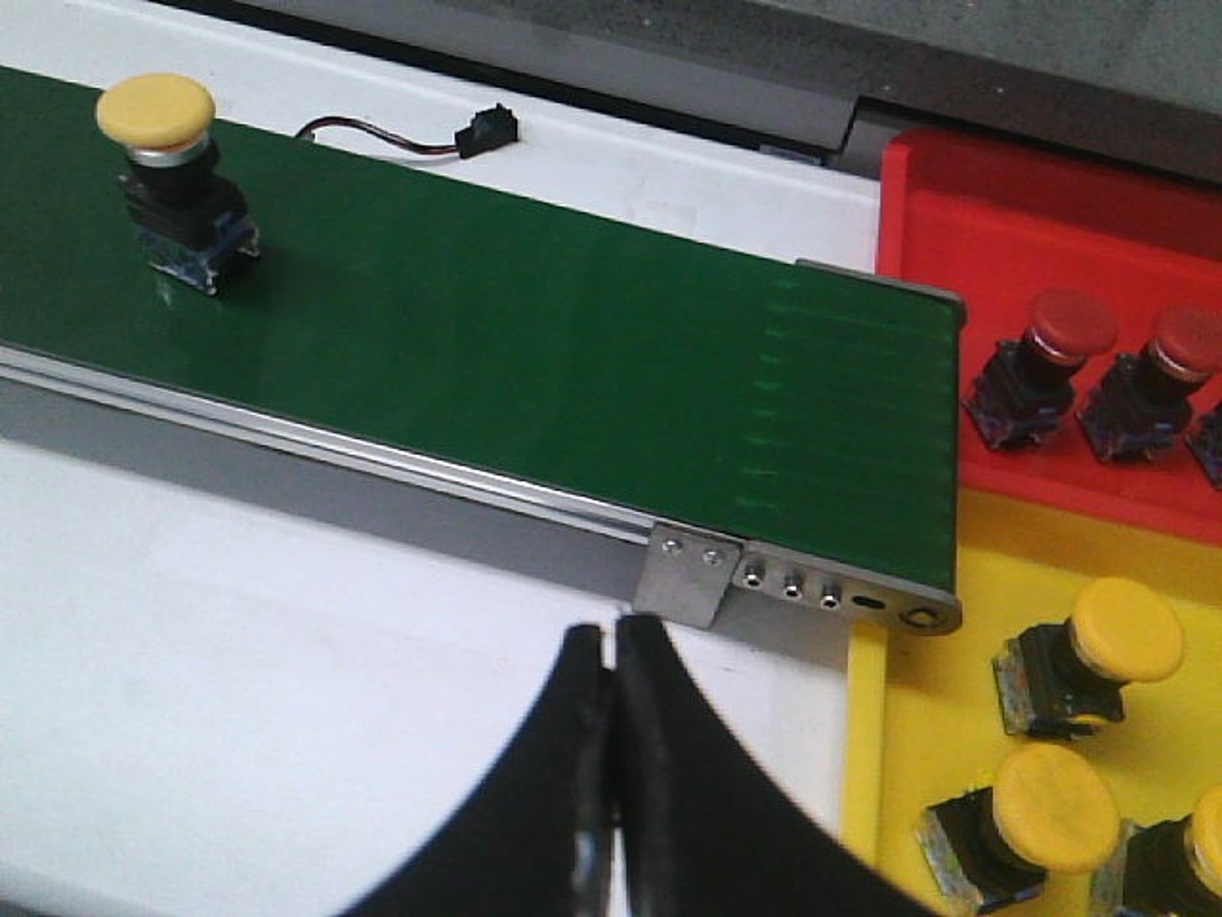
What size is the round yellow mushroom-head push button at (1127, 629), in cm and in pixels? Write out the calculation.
Physical size ≈ 3.6 cm
Opposite edges: (1072, 629), (1180, 629)
Apparent size = 1180 - 1072 = 108 px
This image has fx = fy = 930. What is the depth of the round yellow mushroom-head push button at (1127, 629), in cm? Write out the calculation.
Distance = focal length × physical size / apparent size = 930 × 3.6 / 108 = 31.0 cm
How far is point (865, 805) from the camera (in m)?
0.335
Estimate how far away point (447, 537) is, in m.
0.411
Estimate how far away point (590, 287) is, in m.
0.407
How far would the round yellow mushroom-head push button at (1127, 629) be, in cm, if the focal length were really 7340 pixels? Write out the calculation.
Distance = focal length × physical size / apparent size = 7340 × 3.6 / 108 = 244.7 cm
